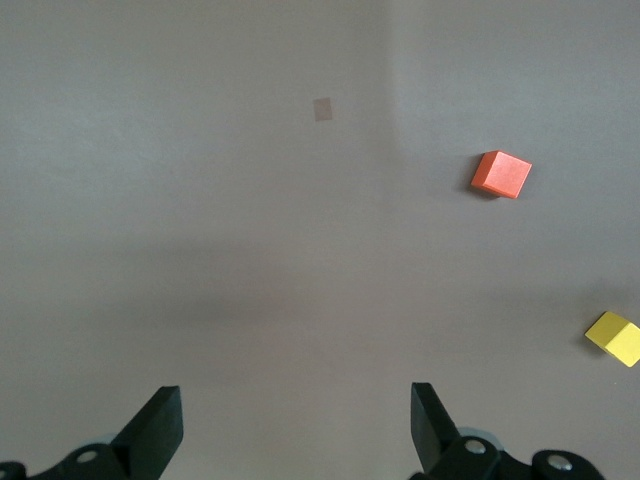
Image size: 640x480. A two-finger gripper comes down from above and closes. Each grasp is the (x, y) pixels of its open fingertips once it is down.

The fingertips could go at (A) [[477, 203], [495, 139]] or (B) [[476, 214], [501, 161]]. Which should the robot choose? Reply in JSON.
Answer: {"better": "A", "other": "finger_hits_object"}

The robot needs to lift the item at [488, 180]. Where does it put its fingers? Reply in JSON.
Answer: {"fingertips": [[483, 201], [507, 147]]}

